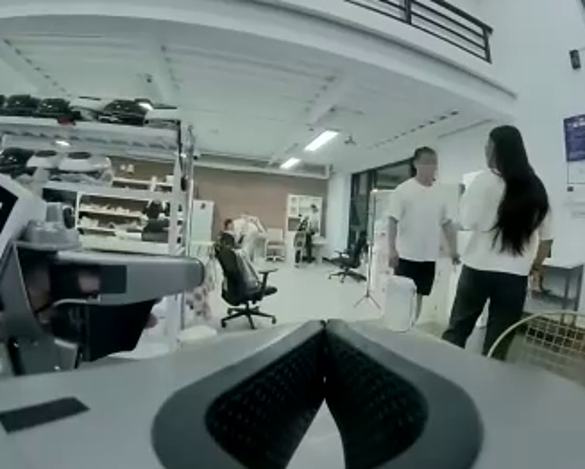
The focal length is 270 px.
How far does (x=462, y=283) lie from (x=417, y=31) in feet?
6.962

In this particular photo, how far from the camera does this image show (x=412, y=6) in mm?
2099

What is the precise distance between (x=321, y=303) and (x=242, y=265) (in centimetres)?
161.6

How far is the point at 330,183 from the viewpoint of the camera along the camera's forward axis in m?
6.571

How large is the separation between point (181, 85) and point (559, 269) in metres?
4.650

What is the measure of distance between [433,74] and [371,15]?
790 millimetres

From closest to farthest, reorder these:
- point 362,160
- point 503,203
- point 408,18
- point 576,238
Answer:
1. point 503,203
2. point 576,238
3. point 408,18
4. point 362,160

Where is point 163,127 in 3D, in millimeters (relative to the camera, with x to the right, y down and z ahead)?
(-920, -716, 1740)

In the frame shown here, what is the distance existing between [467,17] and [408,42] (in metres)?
1.587

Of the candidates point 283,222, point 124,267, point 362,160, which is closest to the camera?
point 124,267

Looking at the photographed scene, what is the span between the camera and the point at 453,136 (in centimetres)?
324.3

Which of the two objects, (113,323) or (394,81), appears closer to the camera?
(113,323)

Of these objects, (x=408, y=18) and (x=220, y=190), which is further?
(x=220, y=190)

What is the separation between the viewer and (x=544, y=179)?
1.999 metres

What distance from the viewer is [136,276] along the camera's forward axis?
0.178 meters

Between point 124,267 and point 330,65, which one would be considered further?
point 330,65

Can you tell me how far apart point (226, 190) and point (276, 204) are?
1278 mm

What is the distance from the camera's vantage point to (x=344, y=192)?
6.134m

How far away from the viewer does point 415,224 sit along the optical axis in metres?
1.981

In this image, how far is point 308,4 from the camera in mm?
1575

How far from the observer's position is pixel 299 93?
310.7 centimetres

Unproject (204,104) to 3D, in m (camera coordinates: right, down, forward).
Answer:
(-1.324, -1.849, 3.623)

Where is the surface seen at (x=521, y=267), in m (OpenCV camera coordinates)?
(1.120, 0.204, 1.074)
